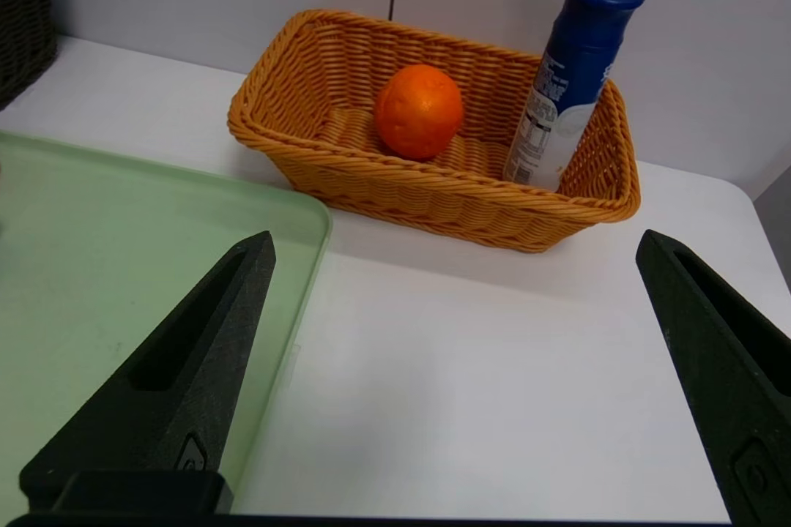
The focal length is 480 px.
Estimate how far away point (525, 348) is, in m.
0.34
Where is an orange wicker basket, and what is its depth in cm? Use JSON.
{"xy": [300, 118], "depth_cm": 41.1}
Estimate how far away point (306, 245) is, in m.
0.37
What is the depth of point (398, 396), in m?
0.31
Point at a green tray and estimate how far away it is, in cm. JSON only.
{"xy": [114, 225], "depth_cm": 35.4}
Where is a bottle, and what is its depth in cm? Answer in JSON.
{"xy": [587, 37], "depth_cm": 29.7}
